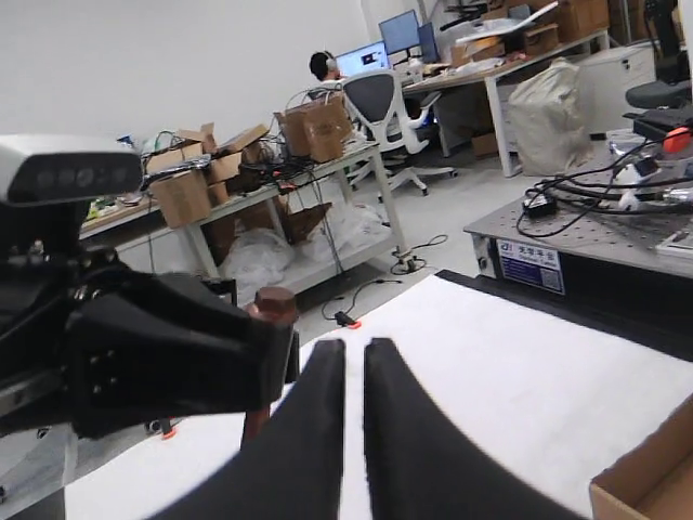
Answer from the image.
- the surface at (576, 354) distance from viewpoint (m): 0.599
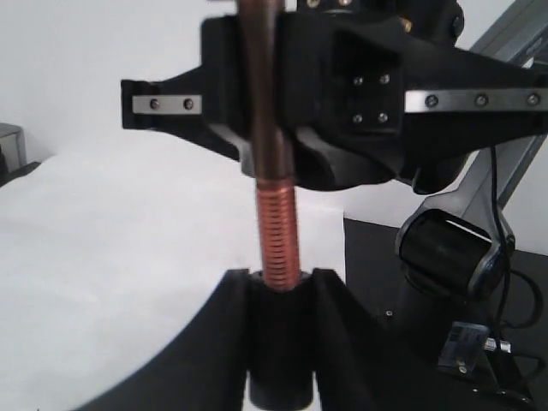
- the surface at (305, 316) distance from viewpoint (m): 0.105
